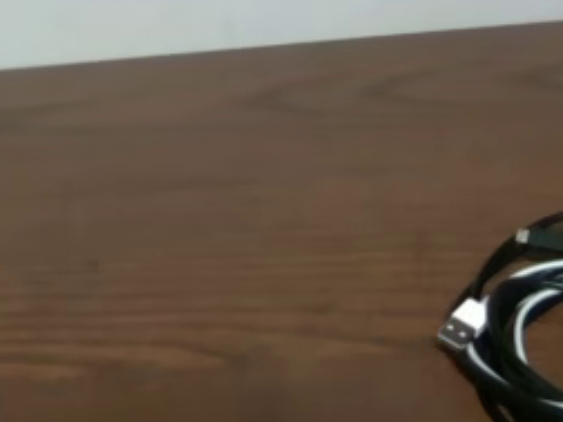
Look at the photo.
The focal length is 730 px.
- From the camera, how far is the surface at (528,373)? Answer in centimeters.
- 28.2 cm
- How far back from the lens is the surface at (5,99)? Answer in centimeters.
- 57.9 cm
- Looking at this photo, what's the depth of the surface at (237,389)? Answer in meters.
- 0.315 m
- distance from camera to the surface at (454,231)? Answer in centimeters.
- 38.3 cm
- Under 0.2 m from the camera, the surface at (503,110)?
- nope
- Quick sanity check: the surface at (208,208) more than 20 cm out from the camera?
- yep
